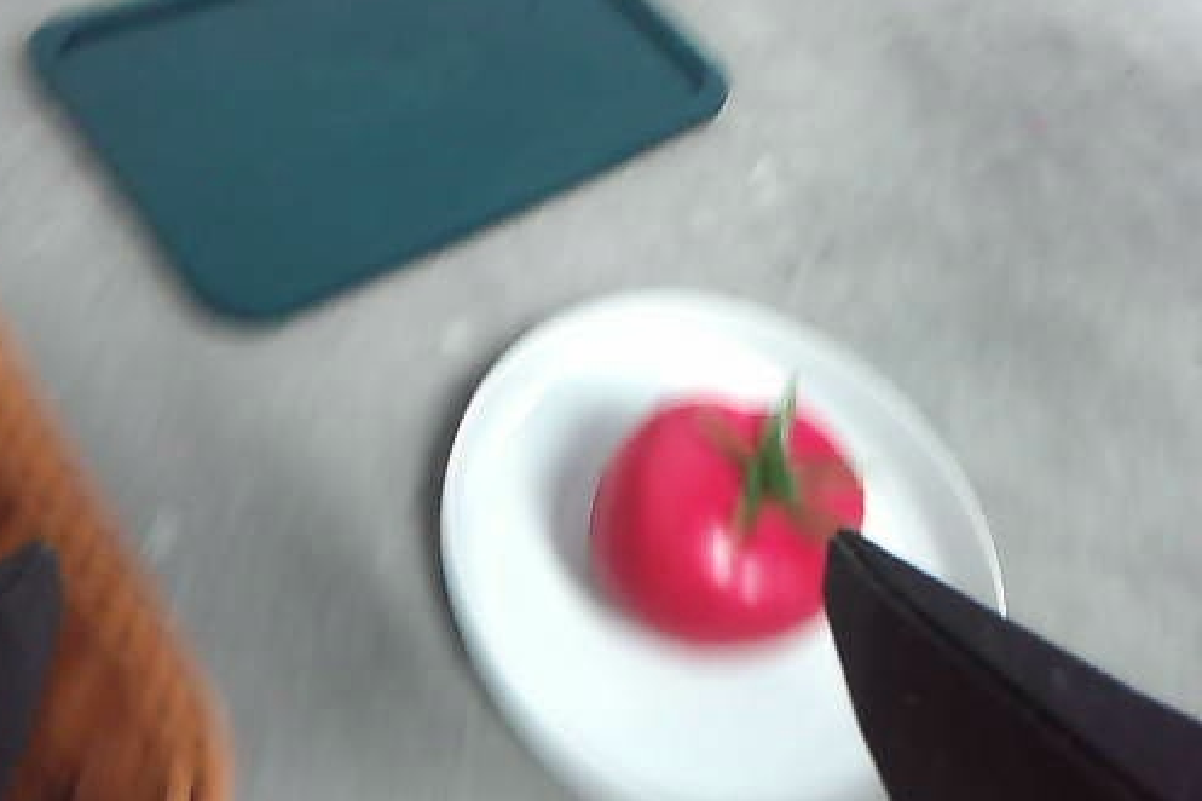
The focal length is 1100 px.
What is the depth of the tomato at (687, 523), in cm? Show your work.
Actual size ≈ 7.7 cm
Edge pixels: (592, 535), (861, 502)
Apparent size = √((861 − 592)² + (535 − 502)²) = 271 px
Depth = focal length × actual size ÷ apparent size = 1100 × 7.7 ÷ 271 = 31.3 cm
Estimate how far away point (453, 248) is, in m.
0.422
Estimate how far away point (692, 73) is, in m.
0.502
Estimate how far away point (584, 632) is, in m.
0.342
